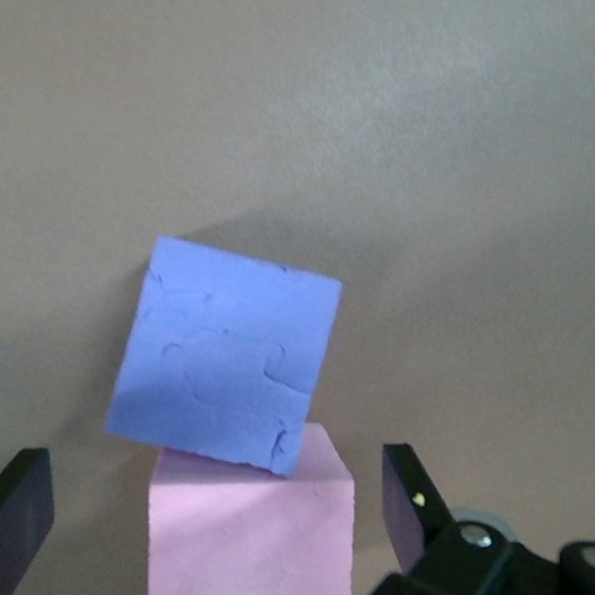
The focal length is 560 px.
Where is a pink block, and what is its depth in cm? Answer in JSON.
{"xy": [234, 530], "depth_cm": 17.5}
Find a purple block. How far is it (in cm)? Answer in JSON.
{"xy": [231, 327], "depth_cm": 17.4}
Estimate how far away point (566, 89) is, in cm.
24.0
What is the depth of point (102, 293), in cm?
22.5
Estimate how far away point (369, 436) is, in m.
0.234
